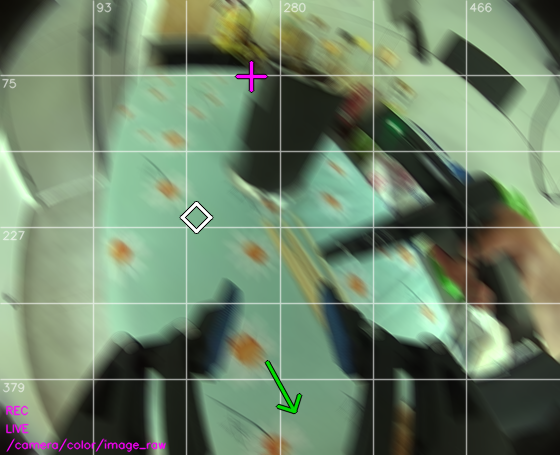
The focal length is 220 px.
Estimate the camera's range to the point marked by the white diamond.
The depth is 232 millimetres.

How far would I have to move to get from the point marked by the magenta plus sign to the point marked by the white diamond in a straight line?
roughly 569 millimetres

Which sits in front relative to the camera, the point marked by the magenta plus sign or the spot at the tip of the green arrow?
That's the spot at the tip of the green arrow.

